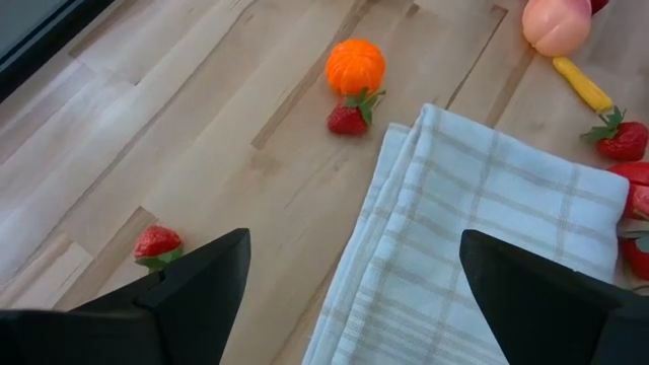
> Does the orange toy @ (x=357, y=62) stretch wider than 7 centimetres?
no
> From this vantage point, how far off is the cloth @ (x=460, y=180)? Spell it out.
twenty-five centimetres
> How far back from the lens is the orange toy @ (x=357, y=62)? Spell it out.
twenty-eight centimetres
